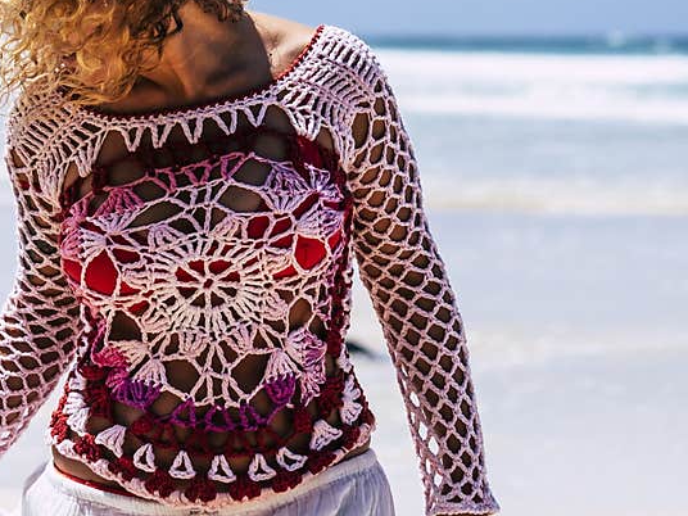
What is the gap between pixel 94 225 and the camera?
2099 mm

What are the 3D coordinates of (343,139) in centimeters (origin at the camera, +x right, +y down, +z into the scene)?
(0, -17, 215)

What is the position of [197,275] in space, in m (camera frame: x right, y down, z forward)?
(-0.20, 0.02, 2.06)

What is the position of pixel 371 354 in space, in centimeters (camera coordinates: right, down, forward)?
(12, 41, 645)

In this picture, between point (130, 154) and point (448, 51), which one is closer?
point (130, 154)

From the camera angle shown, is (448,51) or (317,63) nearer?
(317,63)

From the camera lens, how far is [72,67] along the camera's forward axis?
217 cm

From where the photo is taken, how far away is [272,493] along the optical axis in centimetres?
212

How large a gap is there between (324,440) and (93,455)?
323 millimetres

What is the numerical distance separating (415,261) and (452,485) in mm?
345

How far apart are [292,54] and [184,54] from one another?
17 cm

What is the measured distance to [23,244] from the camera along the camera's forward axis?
7.65ft

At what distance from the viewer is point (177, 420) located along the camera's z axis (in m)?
2.12

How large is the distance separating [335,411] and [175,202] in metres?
0.39

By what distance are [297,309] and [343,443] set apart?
209mm

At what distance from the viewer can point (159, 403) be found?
2126mm

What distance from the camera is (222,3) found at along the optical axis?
209 centimetres

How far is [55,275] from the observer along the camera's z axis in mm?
2324

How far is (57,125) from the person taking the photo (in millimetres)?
2199

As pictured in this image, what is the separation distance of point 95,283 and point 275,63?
0.40 metres
